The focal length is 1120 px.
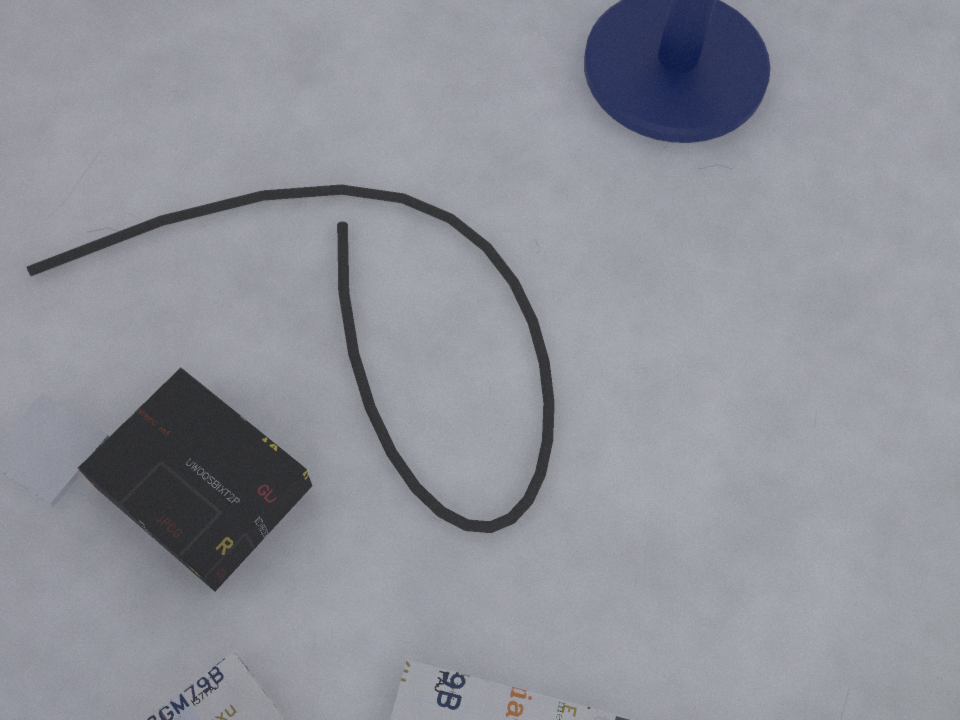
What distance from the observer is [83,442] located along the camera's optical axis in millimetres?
619

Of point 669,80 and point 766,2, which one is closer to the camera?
point 669,80

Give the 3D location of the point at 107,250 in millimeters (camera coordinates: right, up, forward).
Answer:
(-226, 66, 678)

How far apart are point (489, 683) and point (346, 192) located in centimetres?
31.0

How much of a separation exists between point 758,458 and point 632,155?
214mm

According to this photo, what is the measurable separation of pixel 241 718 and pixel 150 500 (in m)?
0.123

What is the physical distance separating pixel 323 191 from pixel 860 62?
0.370 m

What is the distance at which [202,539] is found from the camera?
0.572m

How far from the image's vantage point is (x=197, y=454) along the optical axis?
1.941 ft

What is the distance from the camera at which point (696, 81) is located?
724 millimetres

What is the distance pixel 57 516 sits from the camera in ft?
1.989

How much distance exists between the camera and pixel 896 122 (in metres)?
0.731

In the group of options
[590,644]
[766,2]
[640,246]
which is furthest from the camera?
[766,2]

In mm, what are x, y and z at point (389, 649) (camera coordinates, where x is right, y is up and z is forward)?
(-47, -150, 580)

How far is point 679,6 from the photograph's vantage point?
0.679 m

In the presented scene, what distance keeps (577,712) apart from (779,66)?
0.446 m

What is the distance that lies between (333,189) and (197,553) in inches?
9.62

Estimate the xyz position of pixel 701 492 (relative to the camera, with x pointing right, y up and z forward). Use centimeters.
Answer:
(12.3, -7.3, 61.9)

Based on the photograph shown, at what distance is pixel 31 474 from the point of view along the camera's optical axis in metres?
0.610

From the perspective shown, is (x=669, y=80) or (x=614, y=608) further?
(x=669, y=80)

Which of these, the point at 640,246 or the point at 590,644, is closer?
the point at 590,644

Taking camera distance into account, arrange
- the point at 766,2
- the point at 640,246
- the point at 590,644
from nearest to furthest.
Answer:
the point at 590,644 → the point at 640,246 → the point at 766,2

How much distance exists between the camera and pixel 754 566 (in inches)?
23.71
